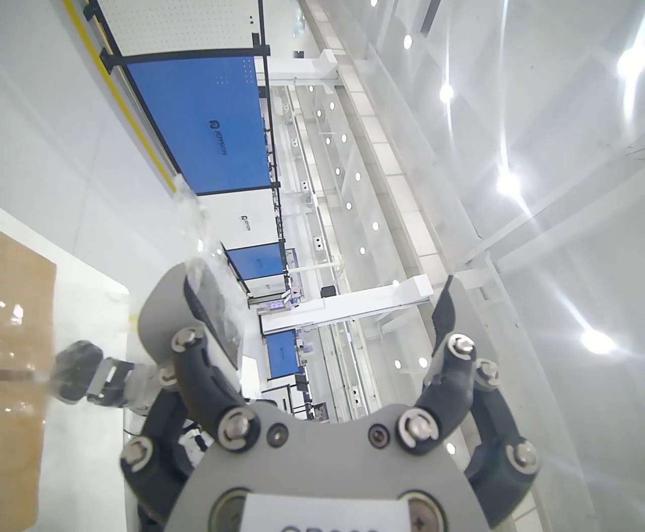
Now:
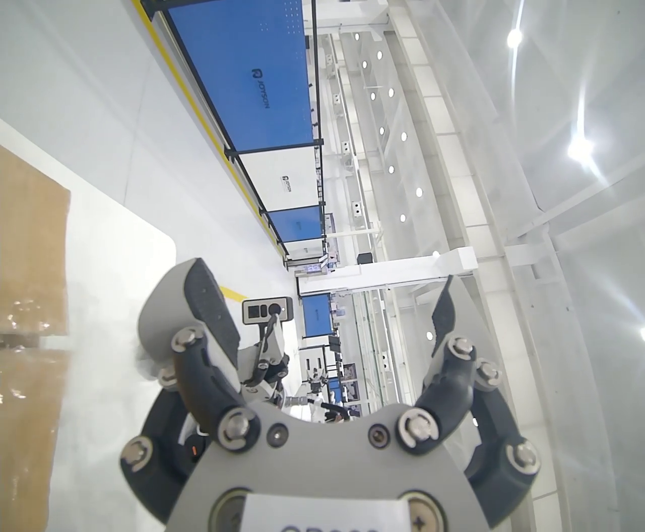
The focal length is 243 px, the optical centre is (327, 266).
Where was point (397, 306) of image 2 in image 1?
[363, 337]
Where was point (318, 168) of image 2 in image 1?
[277, 206]
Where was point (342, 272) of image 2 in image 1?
[307, 307]
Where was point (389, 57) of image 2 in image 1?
[340, 107]
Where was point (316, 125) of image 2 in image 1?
[275, 166]
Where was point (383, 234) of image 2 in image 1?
[344, 267]
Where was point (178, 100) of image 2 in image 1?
[135, 146]
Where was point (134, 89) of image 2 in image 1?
[89, 139]
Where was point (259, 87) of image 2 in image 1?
[217, 137]
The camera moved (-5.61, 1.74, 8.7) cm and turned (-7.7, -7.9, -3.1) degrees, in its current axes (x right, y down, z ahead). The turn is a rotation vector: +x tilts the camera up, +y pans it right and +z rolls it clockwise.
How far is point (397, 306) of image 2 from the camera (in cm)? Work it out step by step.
Match in image 1: (363, 337)
Lens distortion: small
Without the rotation = (363, 337) rotated by (7.7, 7.9, 3.1) degrees = (393, 307)
Parallax in x = 393 - 397 = -4 px, too small to triangulate
Depth ≈ 730.1 cm
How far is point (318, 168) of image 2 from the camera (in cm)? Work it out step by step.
Match in image 1: (277, 206)
Lens distortion: small
Without the rotation = (277, 206) rotated by (7.7, 7.9, 3.1) degrees = (314, 170)
Parallax in x = 314 - 318 = -4 px, too small to triangulate
Depth ≈ 331.7 cm
